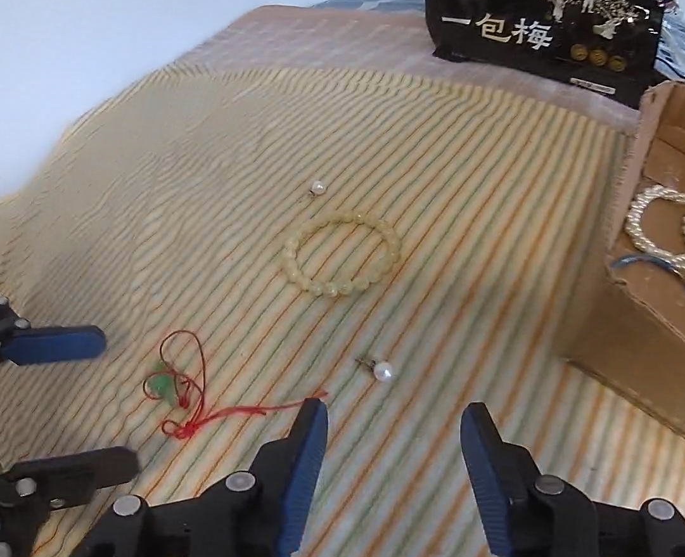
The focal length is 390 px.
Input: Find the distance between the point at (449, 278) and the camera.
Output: 0.184 m
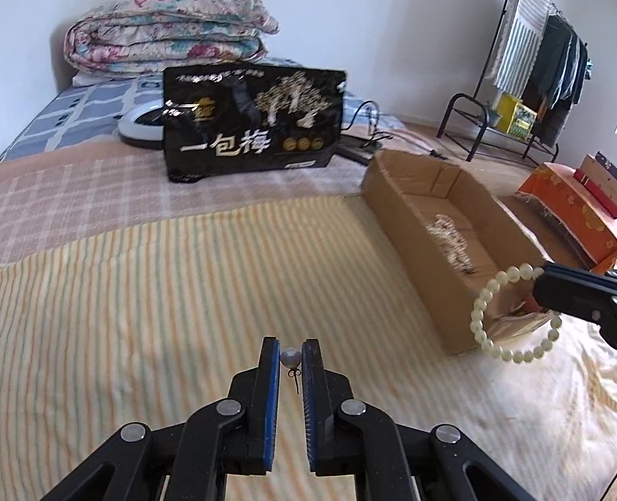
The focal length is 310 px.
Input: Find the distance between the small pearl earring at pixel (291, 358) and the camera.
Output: 0.113 m
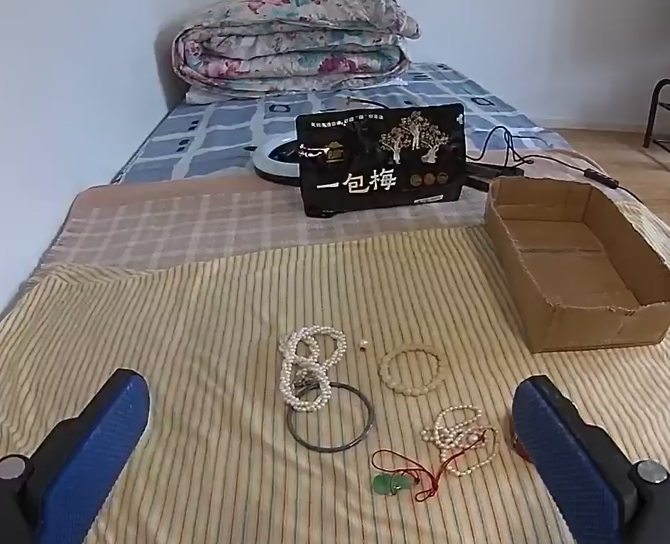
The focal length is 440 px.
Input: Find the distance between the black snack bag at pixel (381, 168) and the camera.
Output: 0.581 m
